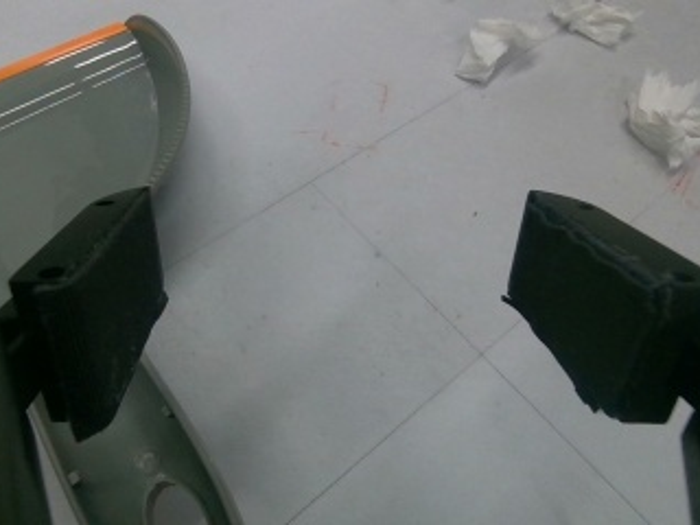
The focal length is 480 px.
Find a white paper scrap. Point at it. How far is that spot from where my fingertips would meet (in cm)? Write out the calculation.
Where the fingertips would meet: pixel (329, 242), depth ≈ 10.8 cm
White paper scrap: pixel (674, 127), depth ≈ 19.2 cm
Forward = object depth - fingertip depth = 19.2 - 10.8 = 8.4 cm
Right of the fingertips ≈ 14.5 cm
Down from the fingertips ≈ -5.0 cm
Distance = √(forward² + right² + down²) = √(8.4² + 14.5² + (-5.0)²) = 17.5 cm
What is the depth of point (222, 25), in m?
0.249
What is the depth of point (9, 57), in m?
0.235
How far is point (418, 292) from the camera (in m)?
0.169
